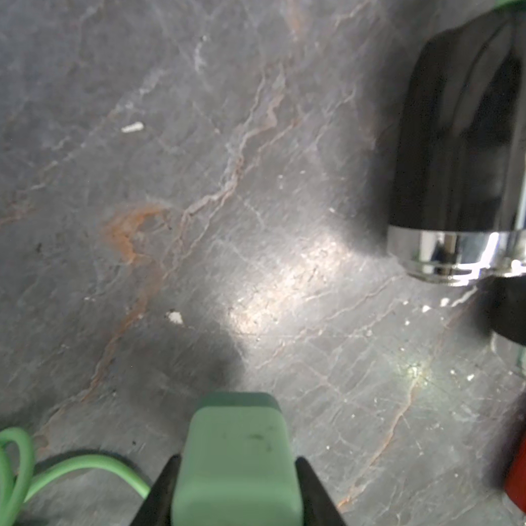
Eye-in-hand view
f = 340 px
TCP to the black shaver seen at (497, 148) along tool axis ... 0.03 m
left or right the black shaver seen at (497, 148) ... right
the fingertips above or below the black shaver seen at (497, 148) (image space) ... below
